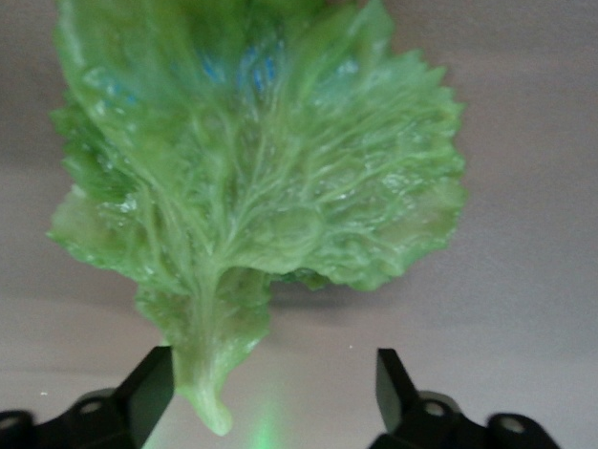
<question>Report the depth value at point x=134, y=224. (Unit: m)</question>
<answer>About 0.12 metres.</answer>
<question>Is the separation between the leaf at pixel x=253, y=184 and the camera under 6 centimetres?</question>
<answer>no</answer>
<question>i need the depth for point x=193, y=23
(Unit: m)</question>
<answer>Roughly 0.08 metres.</answer>
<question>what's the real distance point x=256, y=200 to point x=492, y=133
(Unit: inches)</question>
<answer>I get 3 inches.</answer>
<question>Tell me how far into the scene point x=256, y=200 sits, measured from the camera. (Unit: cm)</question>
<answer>Roughly 10 centimetres.</answer>
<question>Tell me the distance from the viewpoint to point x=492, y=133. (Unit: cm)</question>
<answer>About 10 centimetres from the camera.</answer>
